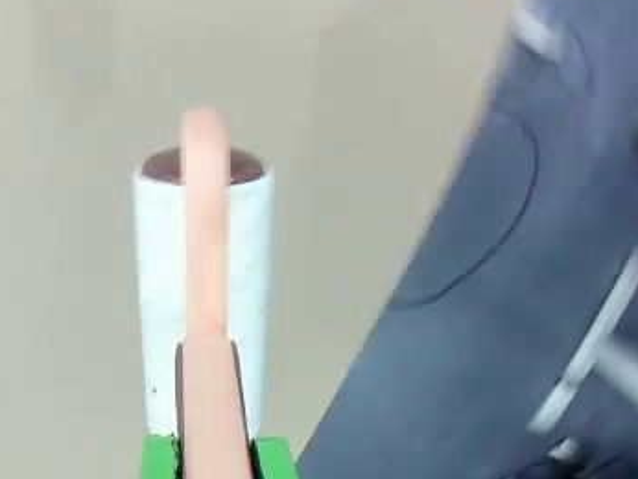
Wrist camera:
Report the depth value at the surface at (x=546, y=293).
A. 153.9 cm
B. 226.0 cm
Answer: A.
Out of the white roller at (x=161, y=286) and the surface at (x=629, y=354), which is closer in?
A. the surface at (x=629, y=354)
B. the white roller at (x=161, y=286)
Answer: B.
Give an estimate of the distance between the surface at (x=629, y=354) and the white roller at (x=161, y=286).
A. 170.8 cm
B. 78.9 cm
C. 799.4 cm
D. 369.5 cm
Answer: A.
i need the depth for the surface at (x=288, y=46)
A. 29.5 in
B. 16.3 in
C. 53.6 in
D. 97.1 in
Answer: B.
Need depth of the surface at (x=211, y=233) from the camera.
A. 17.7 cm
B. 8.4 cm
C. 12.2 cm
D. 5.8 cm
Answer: A.
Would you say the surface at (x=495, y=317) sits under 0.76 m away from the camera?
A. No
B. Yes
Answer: A.
